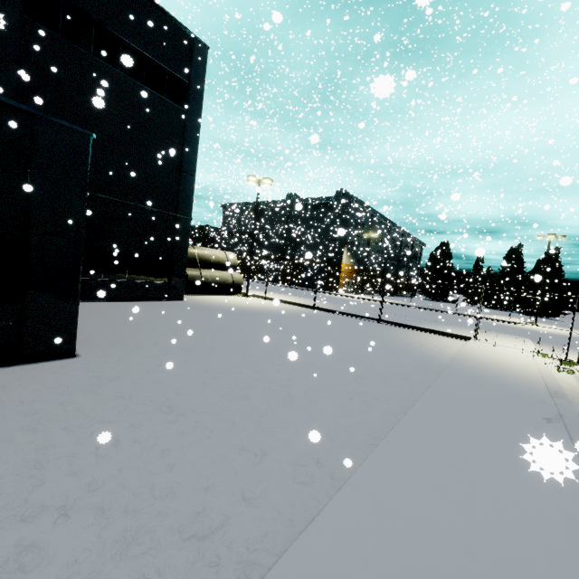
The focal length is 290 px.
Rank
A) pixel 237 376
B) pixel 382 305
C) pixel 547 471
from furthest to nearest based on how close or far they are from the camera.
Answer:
pixel 382 305 > pixel 237 376 > pixel 547 471

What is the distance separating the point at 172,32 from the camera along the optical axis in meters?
15.5

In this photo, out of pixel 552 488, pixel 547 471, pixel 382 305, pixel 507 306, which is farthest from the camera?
pixel 507 306

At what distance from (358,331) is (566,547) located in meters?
11.8

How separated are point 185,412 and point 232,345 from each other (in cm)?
452

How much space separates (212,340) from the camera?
378 inches

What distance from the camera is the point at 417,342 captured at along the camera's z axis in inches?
539

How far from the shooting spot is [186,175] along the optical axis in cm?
1698

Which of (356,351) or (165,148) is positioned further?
(165,148)

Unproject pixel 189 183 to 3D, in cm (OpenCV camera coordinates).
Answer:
(-594, -631, 1719)

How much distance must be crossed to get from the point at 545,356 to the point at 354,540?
15.7 meters

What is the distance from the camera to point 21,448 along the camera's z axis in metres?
3.56

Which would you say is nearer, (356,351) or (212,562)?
(212,562)

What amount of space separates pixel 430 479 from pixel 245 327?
9.53 m

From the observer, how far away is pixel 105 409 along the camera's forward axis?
466cm

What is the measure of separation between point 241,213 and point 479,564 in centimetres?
6322

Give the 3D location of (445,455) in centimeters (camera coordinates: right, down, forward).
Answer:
(229, 244, 425)

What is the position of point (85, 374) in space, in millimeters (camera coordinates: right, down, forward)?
(-4121, 1727, 5848)

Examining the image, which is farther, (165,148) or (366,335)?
(165,148)

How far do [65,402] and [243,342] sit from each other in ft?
18.2

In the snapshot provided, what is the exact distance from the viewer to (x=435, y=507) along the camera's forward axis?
320cm

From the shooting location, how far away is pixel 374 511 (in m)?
3.05

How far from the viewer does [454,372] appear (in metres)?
8.78
